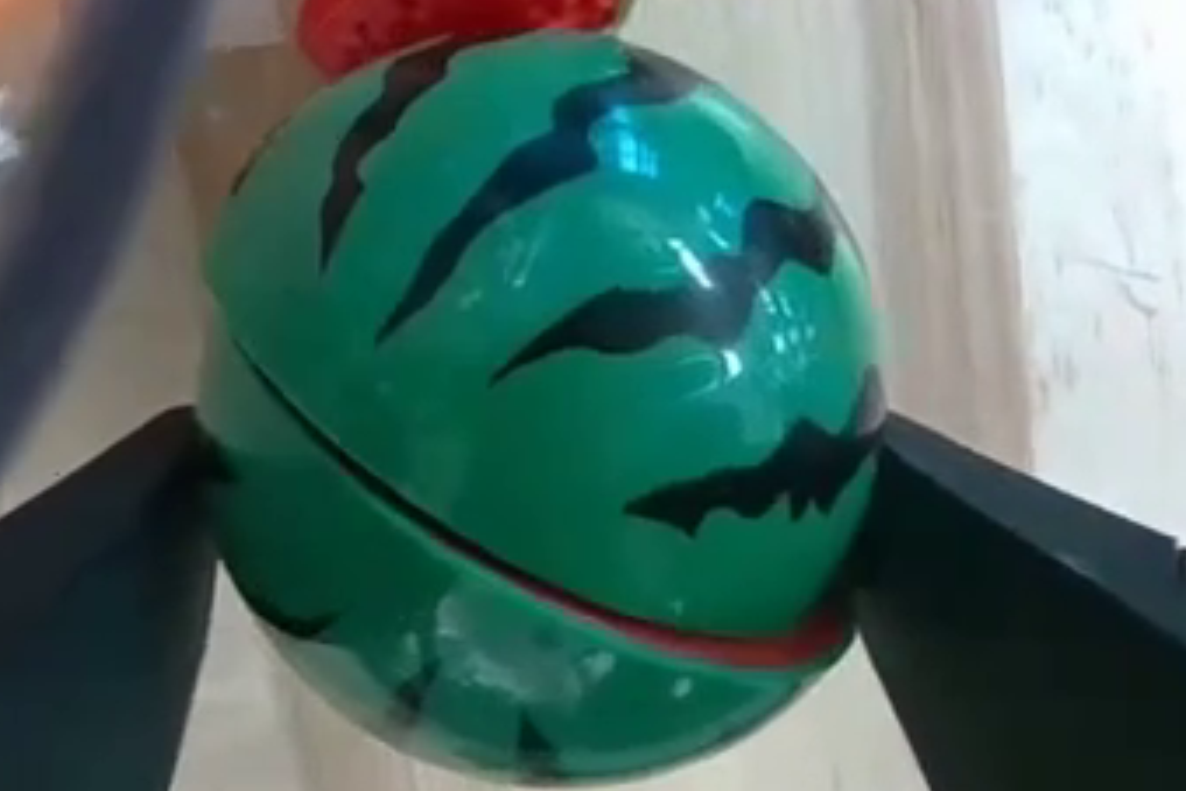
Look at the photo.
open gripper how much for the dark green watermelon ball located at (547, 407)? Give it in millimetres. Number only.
54
